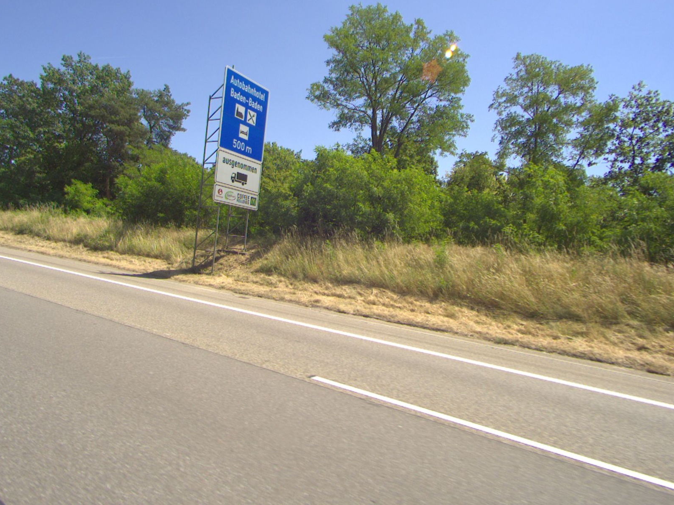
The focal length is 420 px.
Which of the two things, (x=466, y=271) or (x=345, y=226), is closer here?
(x=466, y=271)

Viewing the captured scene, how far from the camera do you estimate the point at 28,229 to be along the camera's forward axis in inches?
1171

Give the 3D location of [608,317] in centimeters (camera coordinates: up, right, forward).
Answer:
(-181, 771, 1212)

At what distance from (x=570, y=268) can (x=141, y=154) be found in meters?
37.5

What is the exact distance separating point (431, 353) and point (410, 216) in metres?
10.9

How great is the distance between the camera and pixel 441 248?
15403 mm

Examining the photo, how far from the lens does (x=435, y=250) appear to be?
15575 mm

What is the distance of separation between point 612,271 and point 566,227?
9.42 ft

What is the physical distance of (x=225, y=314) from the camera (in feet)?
34.1

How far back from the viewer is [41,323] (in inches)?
257

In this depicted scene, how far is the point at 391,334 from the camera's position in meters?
10.8

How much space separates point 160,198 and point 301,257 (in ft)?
42.3

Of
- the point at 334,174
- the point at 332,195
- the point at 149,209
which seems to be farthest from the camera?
the point at 149,209

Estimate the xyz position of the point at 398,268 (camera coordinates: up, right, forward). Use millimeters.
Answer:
(-582, 2310, 15841)

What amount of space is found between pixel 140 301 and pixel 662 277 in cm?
1485

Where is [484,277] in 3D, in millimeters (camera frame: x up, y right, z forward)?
(-832, 4981, 14289)

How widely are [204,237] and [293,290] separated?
28.5 feet

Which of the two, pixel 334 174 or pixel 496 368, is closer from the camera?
pixel 496 368

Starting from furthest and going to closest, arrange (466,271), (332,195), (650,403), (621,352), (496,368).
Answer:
1. (332,195)
2. (466,271)
3. (621,352)
4. (496,368)
5. (650,403)

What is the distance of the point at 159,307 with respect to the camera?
32.8 ft

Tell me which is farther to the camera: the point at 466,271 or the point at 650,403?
the point at 466,271

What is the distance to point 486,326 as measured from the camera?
12.5 meters

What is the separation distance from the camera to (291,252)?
18.6 metres
